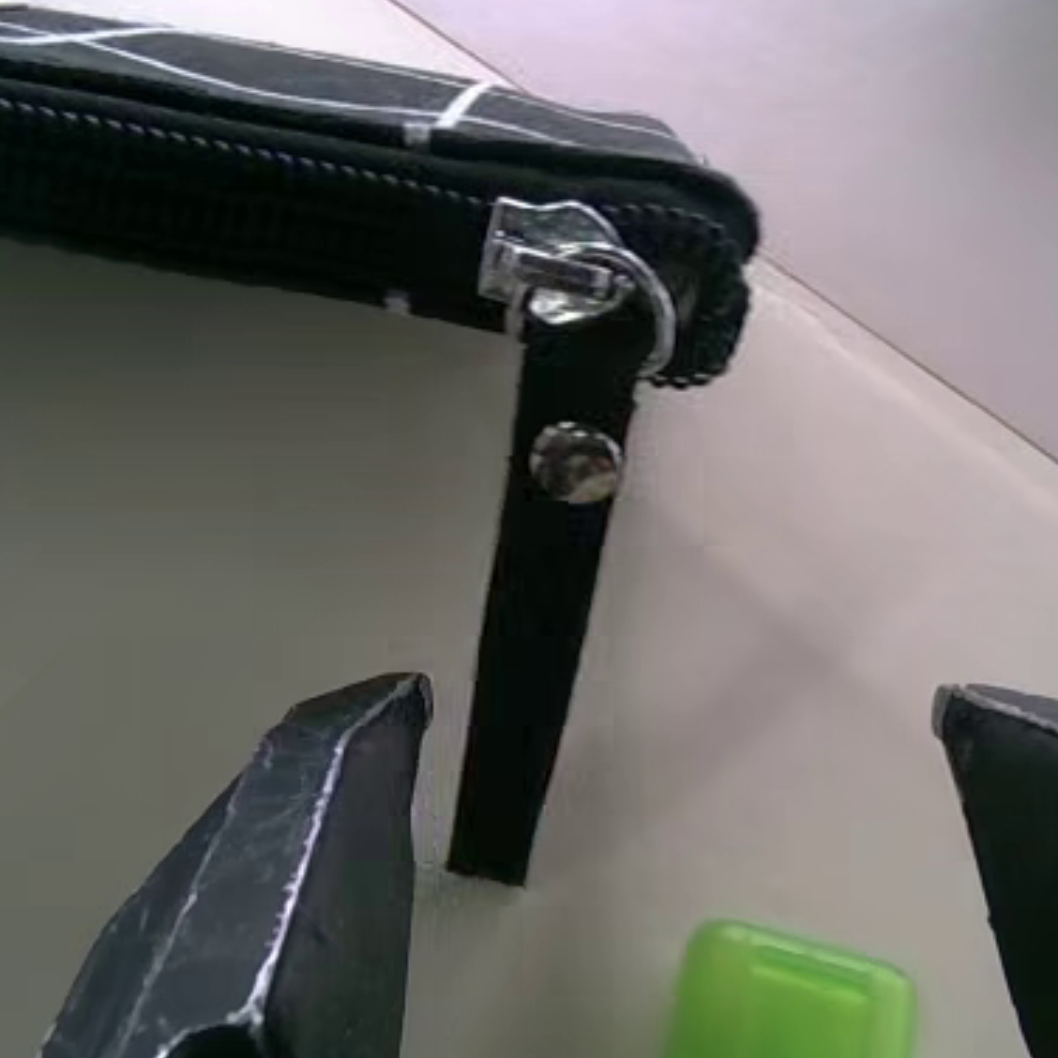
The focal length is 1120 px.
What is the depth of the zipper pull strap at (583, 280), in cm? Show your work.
Actual size: about 1.6 cm
Opposite edges: (486, 248), (675, 312)
Size in pixels = sqrt((675 - 486)^2 + (312 - 248)^2) = 200 px
Distance from the camera = focal length * actual size / size in pixels = 1120 * 1.6 / 200 = 9.0 cm
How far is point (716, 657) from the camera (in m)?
0.129
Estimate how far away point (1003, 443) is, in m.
0.152
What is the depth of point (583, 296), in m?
0.089
